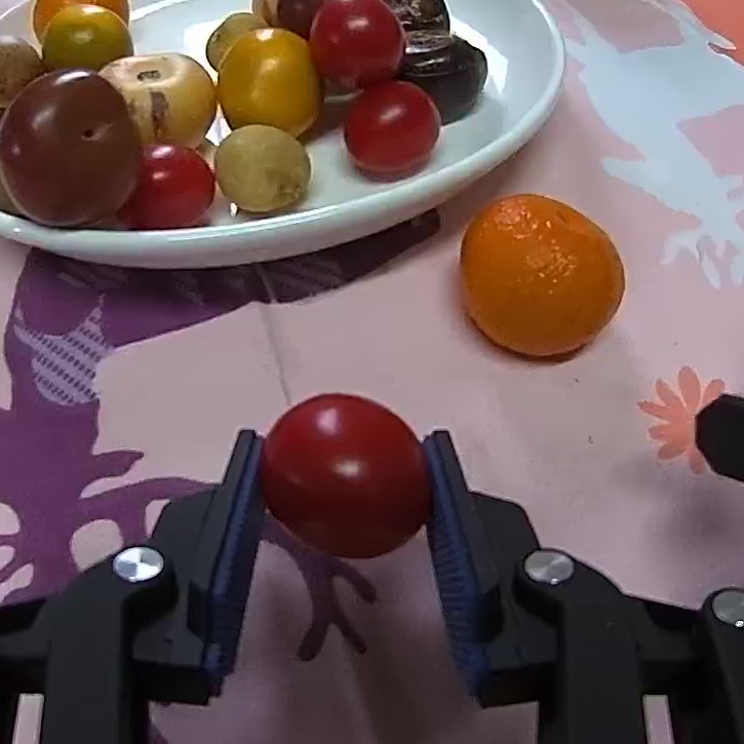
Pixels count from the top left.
Query: The red tomato at 343,466: how wide, in centimeters? Round it. Digits only.
Result: 3
